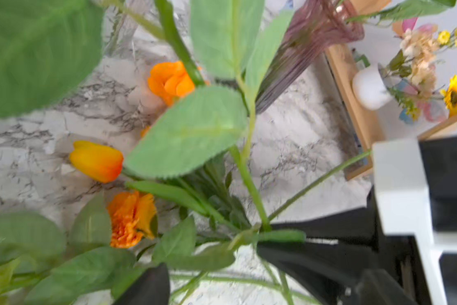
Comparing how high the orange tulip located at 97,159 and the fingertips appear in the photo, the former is higher.
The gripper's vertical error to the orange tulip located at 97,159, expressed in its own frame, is 4.8 centimeters down.
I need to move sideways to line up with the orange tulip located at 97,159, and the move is 14.8 centimeters left.
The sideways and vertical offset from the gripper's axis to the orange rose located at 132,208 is 11.7 centimeters left and 8.5 centimeters down.
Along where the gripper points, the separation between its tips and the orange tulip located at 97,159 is 14.4 centimeters.
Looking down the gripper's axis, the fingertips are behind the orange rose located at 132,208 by 12.6 centimeters.
